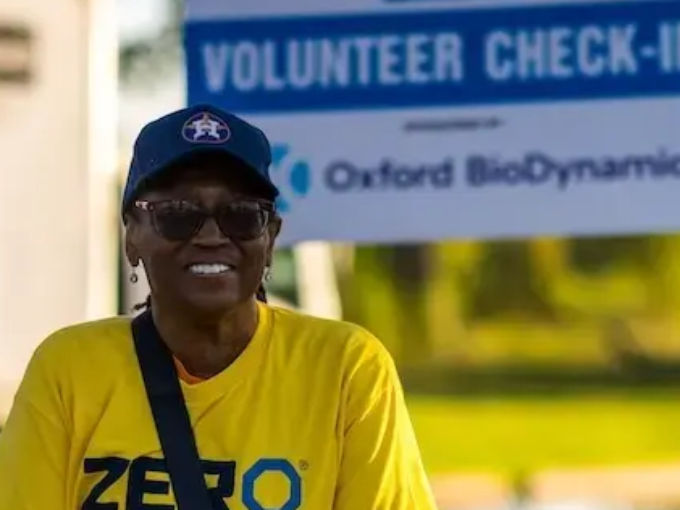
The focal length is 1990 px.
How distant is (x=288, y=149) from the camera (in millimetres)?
5847

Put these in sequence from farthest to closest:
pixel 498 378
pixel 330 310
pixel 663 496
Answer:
pixel 498 378
pixel 663 496
pixel 330 310

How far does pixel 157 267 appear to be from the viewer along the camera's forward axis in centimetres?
293

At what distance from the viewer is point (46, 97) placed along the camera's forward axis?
12395 millimetres

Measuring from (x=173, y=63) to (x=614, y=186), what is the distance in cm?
2987

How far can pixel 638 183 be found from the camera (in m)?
5.71

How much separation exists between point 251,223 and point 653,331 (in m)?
38.1

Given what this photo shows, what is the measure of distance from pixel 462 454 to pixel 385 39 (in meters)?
14.9

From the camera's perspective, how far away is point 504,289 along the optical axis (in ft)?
138

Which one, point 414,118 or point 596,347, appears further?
point 596,347

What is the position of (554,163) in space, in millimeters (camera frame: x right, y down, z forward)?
(617, -262, 5743)

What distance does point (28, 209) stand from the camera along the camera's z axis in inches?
482

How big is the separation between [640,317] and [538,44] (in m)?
38.0

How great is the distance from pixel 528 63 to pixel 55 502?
3.17 metres

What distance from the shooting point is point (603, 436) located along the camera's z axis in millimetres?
22095

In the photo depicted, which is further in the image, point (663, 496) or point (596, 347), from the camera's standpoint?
point (596, 347)

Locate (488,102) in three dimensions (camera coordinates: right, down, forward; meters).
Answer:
(0.43, -0.44, 5.77)

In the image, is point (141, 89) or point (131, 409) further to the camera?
point (141, 89)

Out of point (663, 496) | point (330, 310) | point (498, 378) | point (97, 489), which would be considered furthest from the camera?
point (498, 378)

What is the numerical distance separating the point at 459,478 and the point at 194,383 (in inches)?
623

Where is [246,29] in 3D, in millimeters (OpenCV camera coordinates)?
(-276, -663, 5869)

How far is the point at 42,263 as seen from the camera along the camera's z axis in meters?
12.2

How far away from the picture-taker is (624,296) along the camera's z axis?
4587cm
